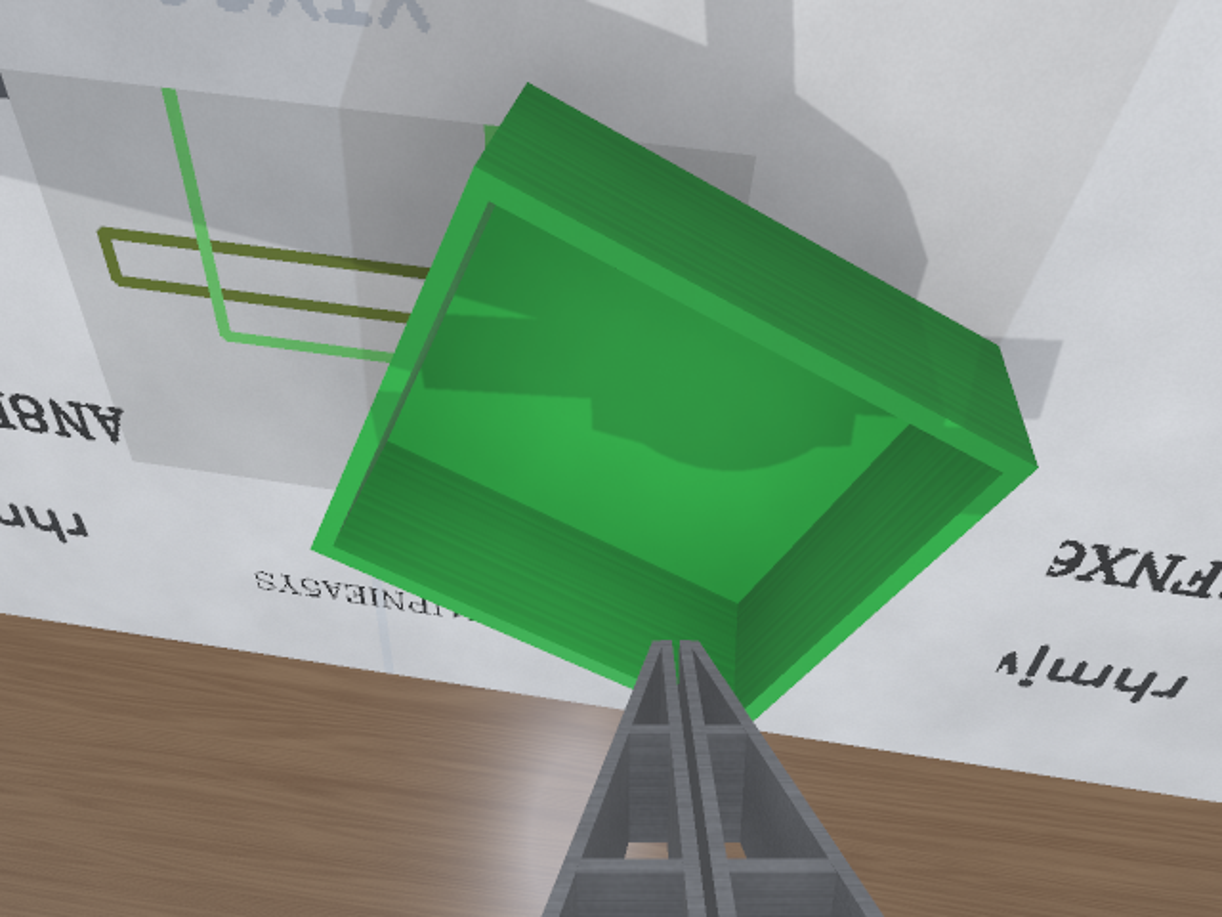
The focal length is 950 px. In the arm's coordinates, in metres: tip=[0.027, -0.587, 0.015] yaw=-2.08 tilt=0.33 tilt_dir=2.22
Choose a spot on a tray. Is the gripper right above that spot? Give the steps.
Tray: at (663, 423)
Going straight down, the gripper lands at: (706, 382)
Error right in the picture ≈ -0.010 m
Error up in the picture ≈ -0.013 m
Picture right, in the arm's axes = (cos(yaw), sin(yaw)) = (cos(-2.08), sin(-2.08)) = (-0.487, -0.873)
Picture up, in the arm's axes = (-sin(yaw), cos(yaw)) = (0.873, -0.487)
Move = error right · picture right + error up · picture up = -0.010 · (-0.487, -0.873) + (-0.013) · (0.873, -0.487) = (-0.006, 0.015) m
Goal = tip + move = (0.027, -0.587) + (-0.006, 0.015) = (0.021, -0.572) m
Length of the move = √((-0.006)² + 0.015²) = 0.016 m
Lined up (within 0.02 m)? 0.016 < 0.02, so yes
